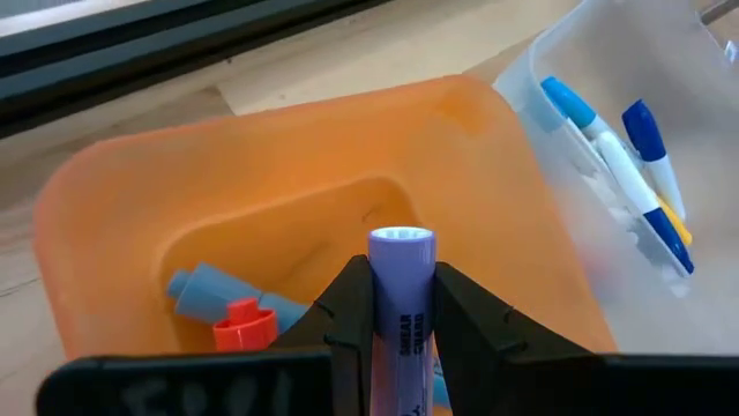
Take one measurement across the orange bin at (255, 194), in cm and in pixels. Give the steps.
True size ≈ 13.0 cm
Opposite edges: (34, 220), (556, 213)
Size in the image = √((556 - 34)² + (220 - 213)²) = 522 px
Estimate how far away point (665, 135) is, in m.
0.239
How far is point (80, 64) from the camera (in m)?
0.124
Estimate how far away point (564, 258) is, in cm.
12.0
